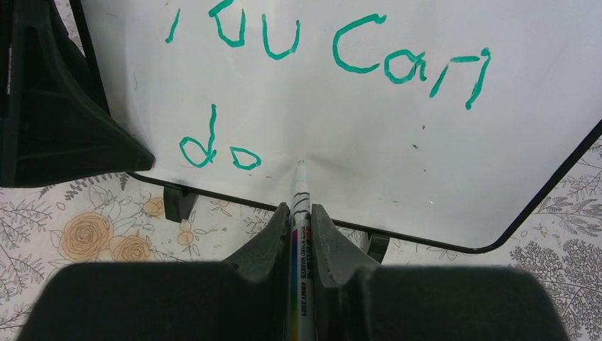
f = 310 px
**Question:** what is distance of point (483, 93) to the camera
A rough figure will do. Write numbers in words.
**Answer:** Seventeen centimetres

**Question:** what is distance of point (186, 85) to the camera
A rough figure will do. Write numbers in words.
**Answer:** Nineteen centimetres

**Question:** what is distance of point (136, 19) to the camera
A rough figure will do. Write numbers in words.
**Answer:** Seventeen centimetres

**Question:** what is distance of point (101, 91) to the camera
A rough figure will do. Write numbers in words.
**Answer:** Twenty centimetres

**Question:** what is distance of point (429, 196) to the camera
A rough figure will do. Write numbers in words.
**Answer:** Twenty-two centimetres

